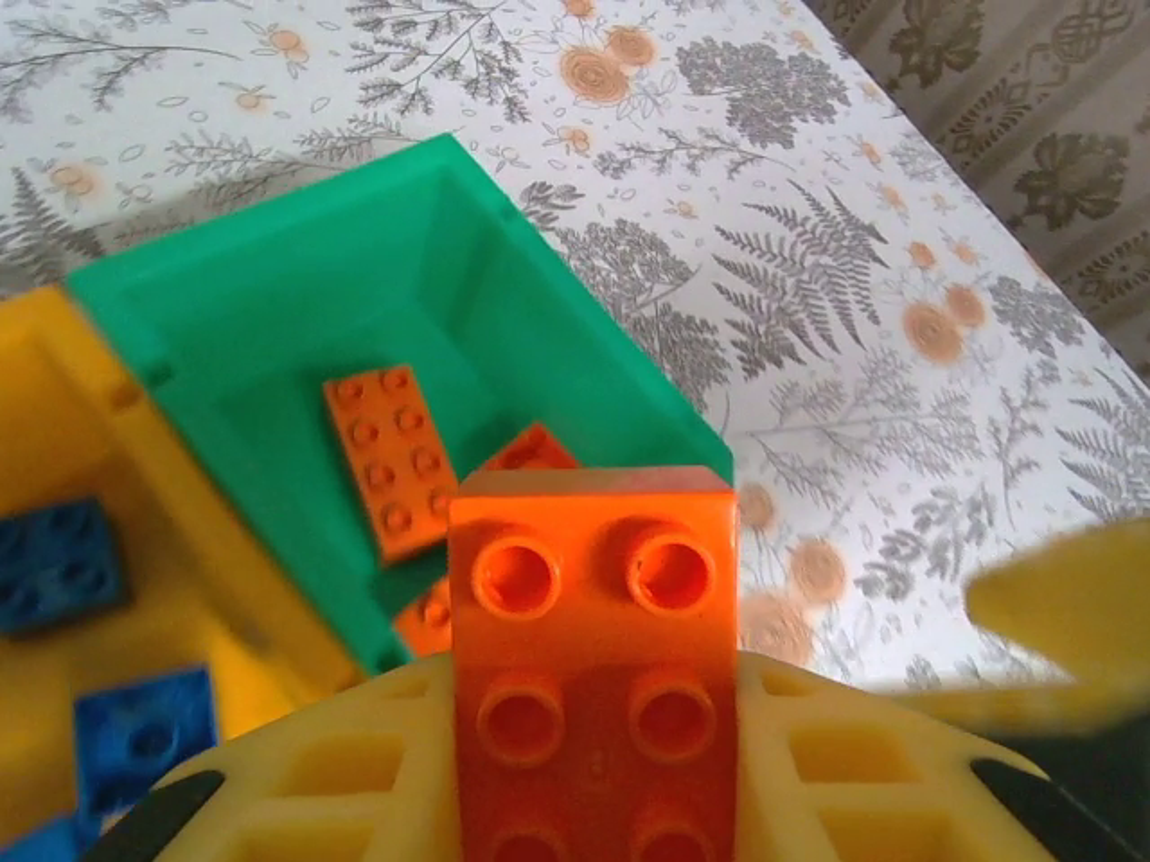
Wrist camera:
Input: Given a 0.02 metres finger opening, is the orange brick at (392, 448) too wide? Answer yes or no.
Output: yes
Input: Someone wants to drag the green container at (401, 261) to the flowered table cover at (920, 412). Do they drag it right or left in the picture?
Output: right
Input: To get the flowered table cover at (920, 412) to the green container at (401, 261), which way does it have to go in the frame: down or up?
Output: up
Input: Tell me the move, in the camera's own directions (left/right, up/down, forward/back), that brings the flowered table cover at (920, 412) to where the orange brick at (392, 448) is. Roughly is fine.
Output: 0.24 metres to the left / 0.02 metres down / 0.13 metres back
Input: If the flowered table cover at (920, 412) had to go to where the red-orange studded plastic brick at (593, 575) is, what would the move be in the camera's left/right, up/down and forward/back directions? Roughly is fine.
Output: 0.18 metres to the left / 0.03 metres down / 0.29 metres back
Input: Judging by depth from the camera, is the red-orange studded plastic brick at (593, 575) closer or farther than the green container at (401, 261)?
Output: closer
